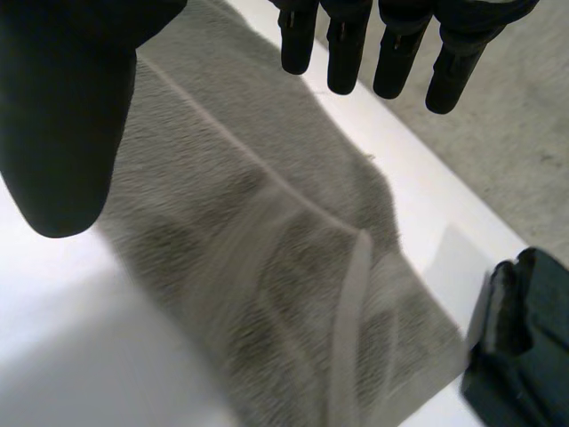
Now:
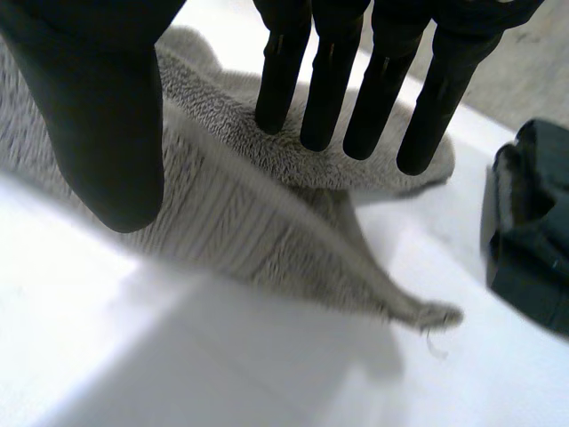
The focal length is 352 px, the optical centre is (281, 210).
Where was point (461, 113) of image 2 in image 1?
[474, 205]
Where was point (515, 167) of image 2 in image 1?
[510, 284]
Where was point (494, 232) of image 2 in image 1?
[477, 342]
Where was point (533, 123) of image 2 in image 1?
[535, 251]
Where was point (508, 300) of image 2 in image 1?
[474, 409]
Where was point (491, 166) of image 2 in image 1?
[489, 275]
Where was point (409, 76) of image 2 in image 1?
[438, 159]
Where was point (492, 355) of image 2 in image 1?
out of view
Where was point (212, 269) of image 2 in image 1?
hidden
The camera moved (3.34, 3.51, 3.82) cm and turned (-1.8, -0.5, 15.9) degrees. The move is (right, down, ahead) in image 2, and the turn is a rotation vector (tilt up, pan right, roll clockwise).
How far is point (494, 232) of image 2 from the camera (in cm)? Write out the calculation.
Match in image 1: (477, 342)
Lens distortion: small
Corrected for the turn = (477, 342) rotated by (1.8, 0.5, -15.9) degrees = (506, 272)
Shift in y = 272 - 232 = 40 px
Pixels from centre = 272 - 210 = 62 px
Depth = (focal length · move down - pixels from centre · move ahead) / shift = (352 · 3.51 - 62 · 3.82) / 40 = (1235.52 - 236.84) / 40 = 998.68 / 40 = 25.0 cm
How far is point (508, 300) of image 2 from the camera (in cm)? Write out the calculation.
Match in image 1: (474, 409)
Lens distortion: small
Corrected for the turn = (474, 409) rotated by (1.8, 0.5, -15.9) degrees = (520, 336)
Shift in y = 336 - 300 = 36 px
Pixels from centre = 336 - 210 = 126 px
Depth = (focal length · move down - pixels from centre · move ahead) / shift = (352 · 3.51 - 126 · 3.82) / 36 = (1235.52 - 481.32) / 36 = 754.2 / 36 = 21.0 cm
